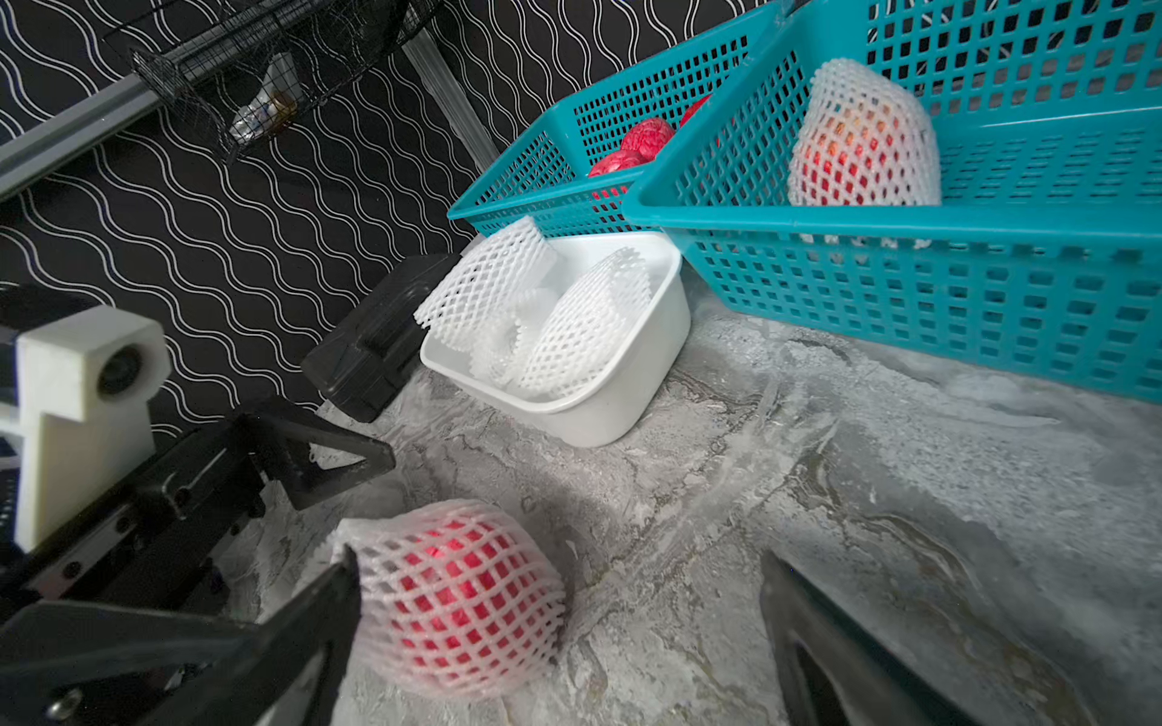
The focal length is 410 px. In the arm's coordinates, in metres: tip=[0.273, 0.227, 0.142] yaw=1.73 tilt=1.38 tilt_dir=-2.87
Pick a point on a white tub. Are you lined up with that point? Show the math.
White tub: pixel (590, 417)
Where the gripper would land if it went straight down: (717, 720)
Error right in the picture ≈ -0.030 m
Error up in the picture ≈ 0.133 m
Picture right, in the arm's axes = (cos(yaw), sin(yaw)) = (cos(1.73), sin(1.73)) = (-0.159, 0.987)
Picture up, in the arm's axes = (-sin(yaw), cos(yaw)) = (-0.987, -0.159)
Move = error right × picture right + error up × picture up = -0.030 × (-0.159, 0.987) + 0.133 × (-0.987, -0.159) = (-0.127, -0.051) m
New position = tip + move = (0.273, 0.227) + (-0.127, -0.051) = (0.146, 0.176) m
Length of the move = √((-0.127)² + (-0.051)²) = 0.137 m
Lined up (within 0.02 m)? 0.137 ≥ 0.02, so no
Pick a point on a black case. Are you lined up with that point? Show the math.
Black case: pixel (357, 366)
Where the gripper would land if it went straight down: (717, 720)
Error right in the picture ≈ -0.312 m
Error up in the picture ≈ 0.311 m
Picture right, in the arm's axes = (cos(yaw), sin(yaw)) = (cos(1.73), sin(1.73)) = (-0.159, 0.987)
Picture up, in the arm's axes = (-sin(yaw), cos(yaw)) = (-0.987, -0.159)
Move = error right × picture right + error up × picture up = -0.312 × (-0.159, 0.987) + 0.311 × (-0.987, -0.159) = (-0.257, -0.357) m
New position = tip + move = (0.273, 0.227) + (-0.257, -0.357) = (0.016, -0.130) m
Length of the move = √((-0.257)² + (-0.357)²) = 0.440 m
Lined up (within 0.02 m)? 0.440 ≥ 0.02, so no
